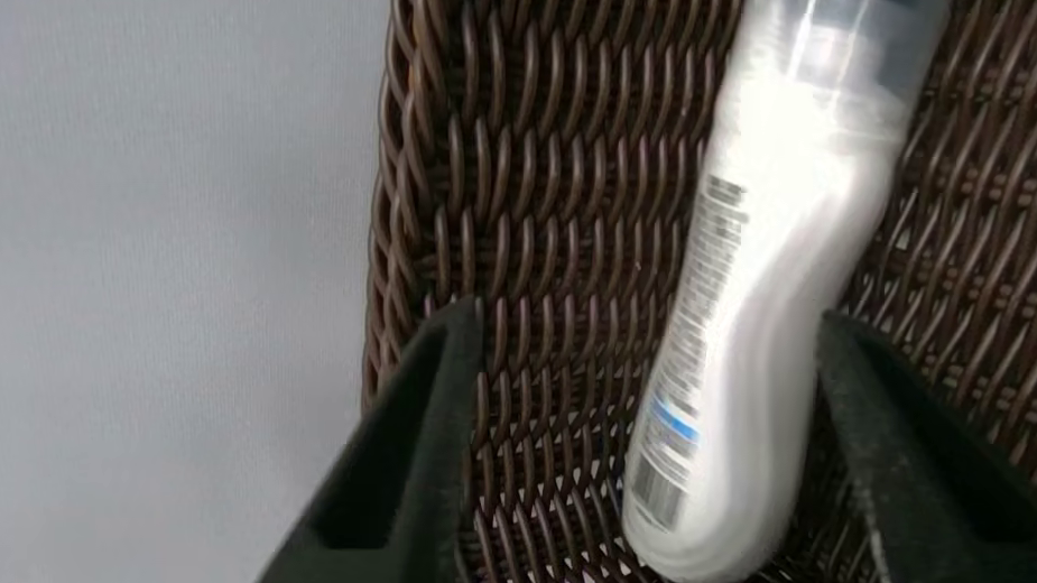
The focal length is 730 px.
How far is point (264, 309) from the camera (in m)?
0.166
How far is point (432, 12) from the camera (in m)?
0.136
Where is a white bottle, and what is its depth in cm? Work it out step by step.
Position in the image: (765, 312)
Endpoints: (690, 224), (852, 271)
Size in pixels = sqrt((852 - 690)^2 + (271 - 224)^2) = 169 px
True size: about 3.6 cm
Depth = focal length * true size / size in pixels = 730 * 3.6 / 169 = 15.6 cm
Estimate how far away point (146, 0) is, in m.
0.134
